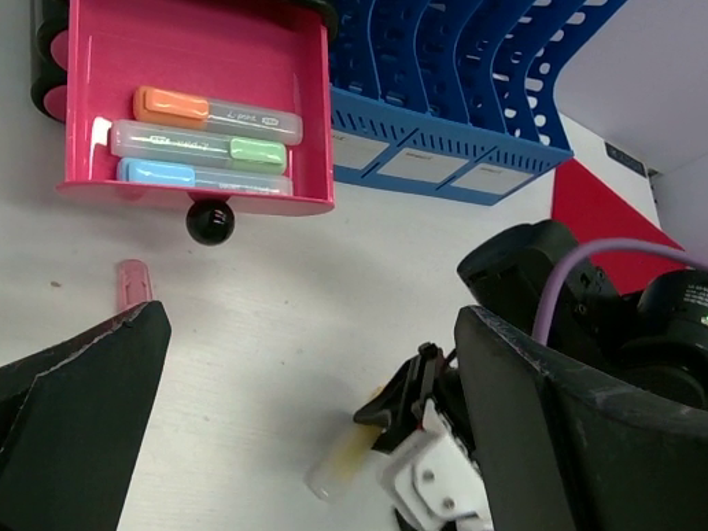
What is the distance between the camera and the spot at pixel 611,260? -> 785 mm
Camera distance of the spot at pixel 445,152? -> 543 mm
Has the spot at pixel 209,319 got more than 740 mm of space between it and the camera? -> No
